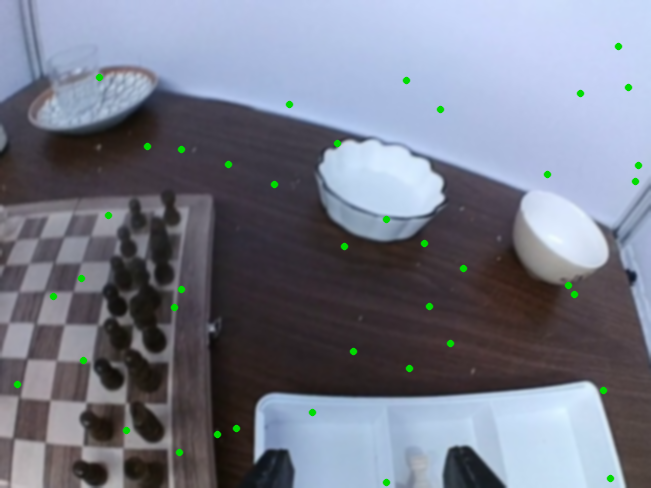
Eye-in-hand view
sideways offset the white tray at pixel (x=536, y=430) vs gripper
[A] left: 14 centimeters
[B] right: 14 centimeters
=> B
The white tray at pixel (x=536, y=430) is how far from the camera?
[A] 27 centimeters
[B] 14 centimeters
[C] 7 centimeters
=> A
